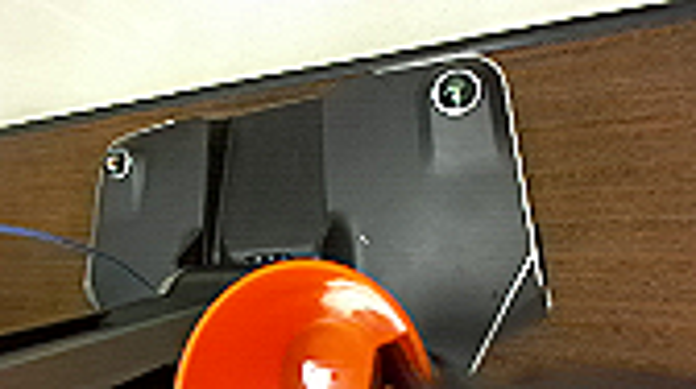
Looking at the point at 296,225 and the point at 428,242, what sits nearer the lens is the point at 428,242.
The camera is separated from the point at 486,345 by 37.3 centimetres.
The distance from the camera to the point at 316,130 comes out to 54.4 centimetres.
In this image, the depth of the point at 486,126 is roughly 42.0 centimetres.
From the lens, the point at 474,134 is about 42.3 centimetres away.
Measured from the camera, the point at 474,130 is 42.4 centimetres away.
